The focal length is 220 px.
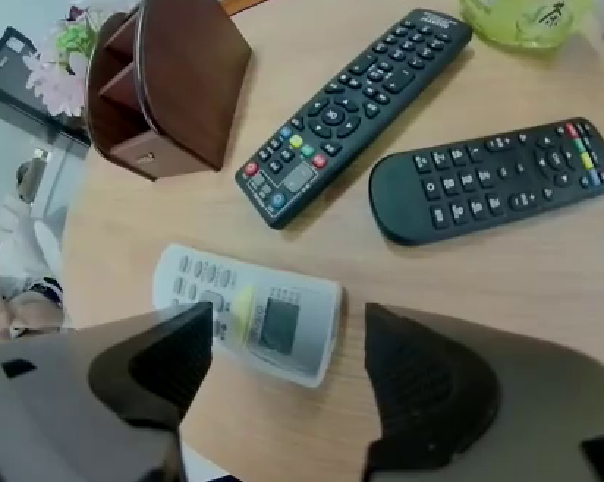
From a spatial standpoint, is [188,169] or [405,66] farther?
[188,169]

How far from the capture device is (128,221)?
206mm

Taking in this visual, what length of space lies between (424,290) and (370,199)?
0.175 feet

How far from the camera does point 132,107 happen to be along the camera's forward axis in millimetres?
142

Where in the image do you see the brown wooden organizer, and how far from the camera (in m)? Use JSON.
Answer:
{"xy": [170, 66], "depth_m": 0.102}

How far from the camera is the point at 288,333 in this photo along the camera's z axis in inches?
4.46

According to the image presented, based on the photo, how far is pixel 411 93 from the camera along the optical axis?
0.331 ft

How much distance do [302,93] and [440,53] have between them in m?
0.103

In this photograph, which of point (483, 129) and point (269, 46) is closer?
point (483, 129)

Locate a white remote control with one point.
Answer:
(248, 314)

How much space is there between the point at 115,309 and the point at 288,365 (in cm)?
20.5

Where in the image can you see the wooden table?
(499, 301)

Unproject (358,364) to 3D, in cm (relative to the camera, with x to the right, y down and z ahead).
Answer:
(3.0, 6.5, 11.2)

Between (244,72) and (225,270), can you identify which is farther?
(244,72)

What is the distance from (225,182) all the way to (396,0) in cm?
23.9

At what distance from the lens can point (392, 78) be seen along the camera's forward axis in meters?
0.102

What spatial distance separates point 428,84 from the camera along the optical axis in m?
0.102

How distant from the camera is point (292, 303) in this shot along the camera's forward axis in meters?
0.115

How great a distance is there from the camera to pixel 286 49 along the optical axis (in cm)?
16.3

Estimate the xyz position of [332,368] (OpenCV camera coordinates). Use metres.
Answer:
(0.017, 0.069, 0.116)
